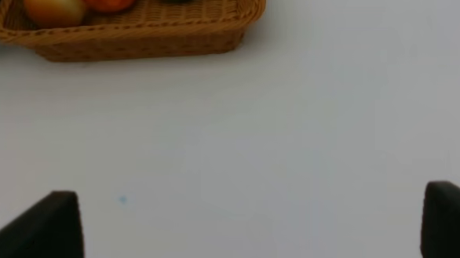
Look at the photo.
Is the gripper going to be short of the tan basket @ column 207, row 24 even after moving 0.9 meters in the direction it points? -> no
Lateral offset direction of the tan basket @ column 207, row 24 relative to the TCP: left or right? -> left
